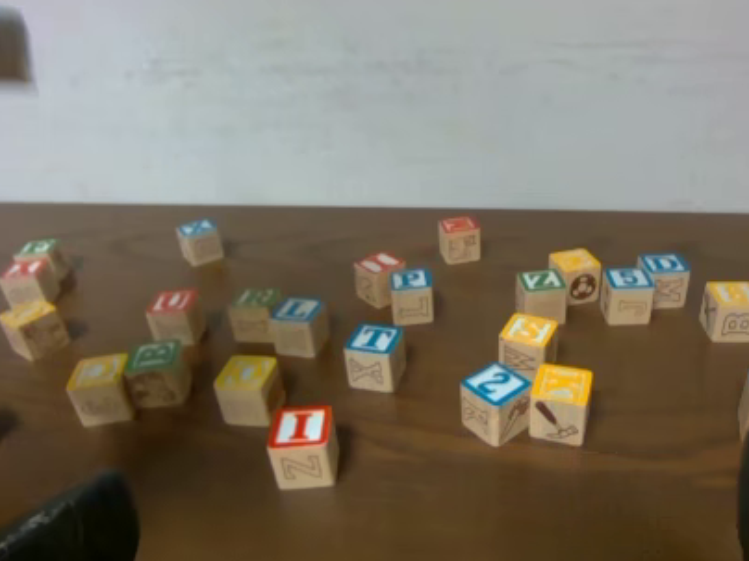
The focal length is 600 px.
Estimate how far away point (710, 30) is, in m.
0.502
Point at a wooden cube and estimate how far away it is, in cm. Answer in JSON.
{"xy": [301, 447], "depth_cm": 29.9}
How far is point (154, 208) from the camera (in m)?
0.671
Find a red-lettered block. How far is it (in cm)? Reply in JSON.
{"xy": [173, 311], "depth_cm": 41.7}
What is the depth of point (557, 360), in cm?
39.8
